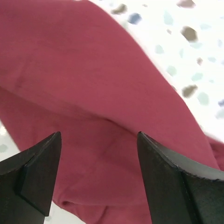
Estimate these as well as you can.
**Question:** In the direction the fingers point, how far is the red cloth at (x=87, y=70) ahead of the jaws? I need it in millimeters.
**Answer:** 96 millimeters

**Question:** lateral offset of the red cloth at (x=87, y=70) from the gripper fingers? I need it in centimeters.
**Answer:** left: 1.3 centimeters

